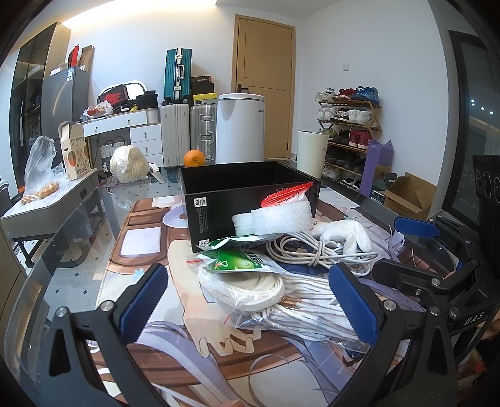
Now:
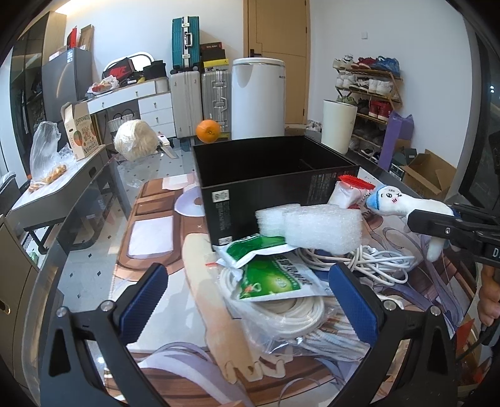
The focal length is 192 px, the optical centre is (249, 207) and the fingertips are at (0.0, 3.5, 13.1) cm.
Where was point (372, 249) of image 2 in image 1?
[335, 244]
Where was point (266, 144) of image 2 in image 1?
[243, 167]
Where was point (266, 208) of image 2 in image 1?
[240, 213]
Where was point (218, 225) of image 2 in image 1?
[198, 228]
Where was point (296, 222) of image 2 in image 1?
[261, 214]
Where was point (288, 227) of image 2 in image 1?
[255, 221]
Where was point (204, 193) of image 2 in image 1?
[187, 202]
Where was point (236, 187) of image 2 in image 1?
[214, 196]
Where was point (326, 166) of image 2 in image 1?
[291, 181]
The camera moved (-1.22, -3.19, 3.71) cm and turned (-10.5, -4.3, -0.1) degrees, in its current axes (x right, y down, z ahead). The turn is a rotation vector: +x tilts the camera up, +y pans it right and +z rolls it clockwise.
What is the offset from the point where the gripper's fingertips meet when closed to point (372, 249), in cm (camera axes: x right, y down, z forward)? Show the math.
Match in image 1: (335, 244)
Lens distortion: too large to triangulate
Estimated depth ~ 15.8 cm
Right of the camera ~ 12.2 cm
Down from the camera ~ 4.1 cm
Offset = (right, down, depth) - fingertips = (12.2, 4.1, 15.8) - (0.0, 3.5, 13.1) = (12.2, 0.6, 2.7) cm
Would the fingertips close on that exact spot? no
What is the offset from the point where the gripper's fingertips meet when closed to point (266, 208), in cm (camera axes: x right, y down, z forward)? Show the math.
Match in image 1: (240, 213)
Lens distortion: small
Without the rotation = (240, 213) rotated by (10.5, 4.3, 0.1) degrees = (254, 178)
Disparity in y = 178 - 208 = -30 px
Pixels from centre = 178 - 207 = -29 px
Depth = (focal length * move down - pixels from centre * move ahead) / disparity = (192 * (-3.19) - (-29) * 3.71) / (-30) = (-612.48 - (-107.59)) / (-30) = -504.89 / (-30) = 16.8 cm
Right of the camera = (x - centre x) * depth / focal length = (266 - 249) * 16.8 / 192 = 1.5 cm
Down from the camera = (y - centre y) * depth / focal length = (208 - 207) * 16.8 / 192 = 0.1 cm
Offset = (right, down, depth) - fingertips = (1.5, 0.1, 16.8) - (0.0, 3.5, 13.1) = (1.5, -3.4, 3.7) cm
Would the fingertips close on that exact spot? no
